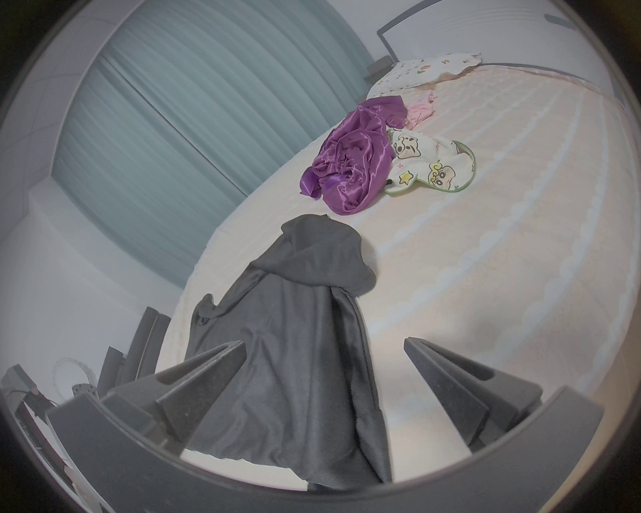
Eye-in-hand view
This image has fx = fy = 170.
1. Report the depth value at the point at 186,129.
101.1cm
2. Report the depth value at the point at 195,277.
78.4cm
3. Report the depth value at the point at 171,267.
178.2cm
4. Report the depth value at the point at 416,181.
22.9cm
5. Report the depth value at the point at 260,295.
29.6cm
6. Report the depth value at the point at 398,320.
14.4cm
